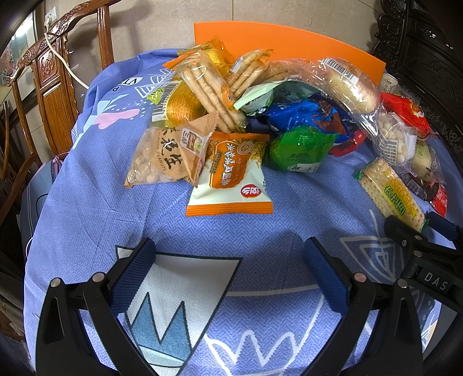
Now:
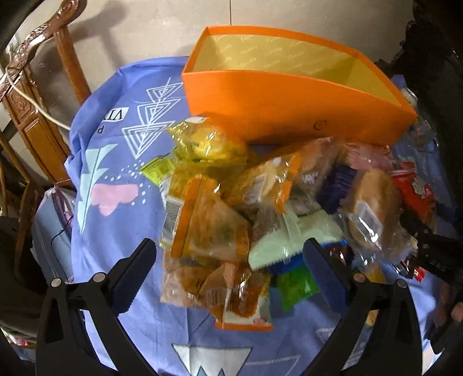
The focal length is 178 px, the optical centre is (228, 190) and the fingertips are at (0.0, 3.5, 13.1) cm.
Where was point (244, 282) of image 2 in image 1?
[230, 151]
